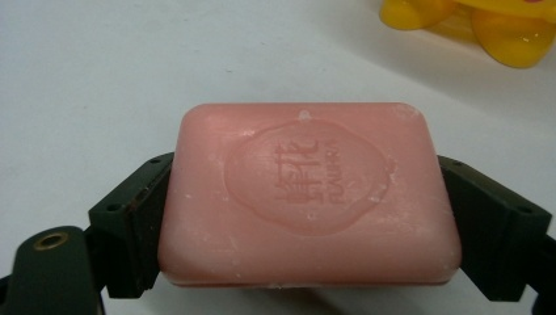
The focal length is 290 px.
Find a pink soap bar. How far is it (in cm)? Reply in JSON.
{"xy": [308, 193], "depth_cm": 7.0}
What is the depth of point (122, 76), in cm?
15.4
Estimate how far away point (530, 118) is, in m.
0.13
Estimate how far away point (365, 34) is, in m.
0.16
